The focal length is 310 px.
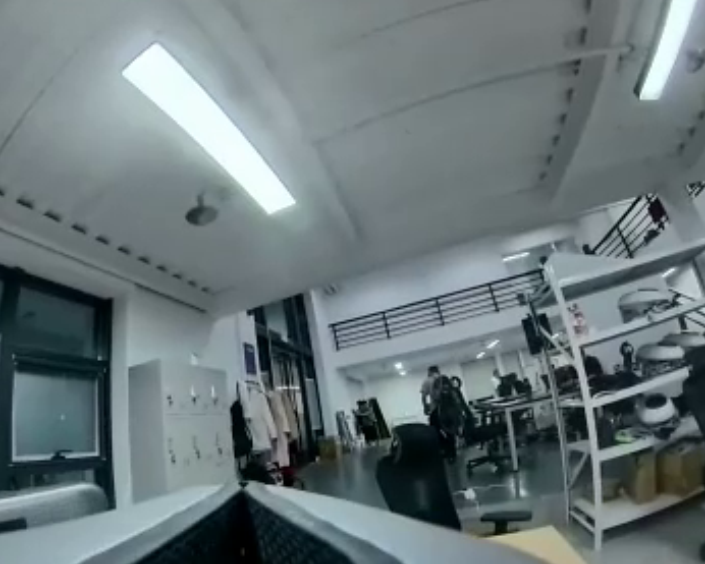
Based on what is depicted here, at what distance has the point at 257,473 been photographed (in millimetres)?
2856

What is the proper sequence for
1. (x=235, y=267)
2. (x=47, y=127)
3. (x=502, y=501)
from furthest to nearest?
(x=235, y=267)
(x=502, y=501)
(x=47, y=127)

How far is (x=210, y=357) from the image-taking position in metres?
3.06

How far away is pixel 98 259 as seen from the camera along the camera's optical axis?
6.120 ft

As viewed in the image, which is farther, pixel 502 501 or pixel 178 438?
pixel 502 501

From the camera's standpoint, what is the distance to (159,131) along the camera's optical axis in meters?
1.41

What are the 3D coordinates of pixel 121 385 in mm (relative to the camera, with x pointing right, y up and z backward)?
(-1777, -791, -1850)

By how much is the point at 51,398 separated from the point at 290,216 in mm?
2377

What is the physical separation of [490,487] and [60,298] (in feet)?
14.06

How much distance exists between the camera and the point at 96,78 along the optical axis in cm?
100.6

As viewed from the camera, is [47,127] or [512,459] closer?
[47,127]

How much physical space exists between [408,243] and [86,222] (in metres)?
2.71

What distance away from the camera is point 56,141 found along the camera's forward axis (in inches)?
44.53

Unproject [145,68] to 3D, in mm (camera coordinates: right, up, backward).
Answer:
(-645, 797, -836)

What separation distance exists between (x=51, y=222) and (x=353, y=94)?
2.16 meters

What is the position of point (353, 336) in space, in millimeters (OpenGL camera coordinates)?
(39, -993, -5679)

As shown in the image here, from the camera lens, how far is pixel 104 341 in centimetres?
204.5

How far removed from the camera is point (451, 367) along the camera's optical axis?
610.2cm

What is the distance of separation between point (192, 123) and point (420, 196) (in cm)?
194.2

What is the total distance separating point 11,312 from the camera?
127.4 centimetres

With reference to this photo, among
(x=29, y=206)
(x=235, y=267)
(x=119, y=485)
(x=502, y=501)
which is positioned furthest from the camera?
(x=235, y=267)

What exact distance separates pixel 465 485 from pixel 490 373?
11.517 feet
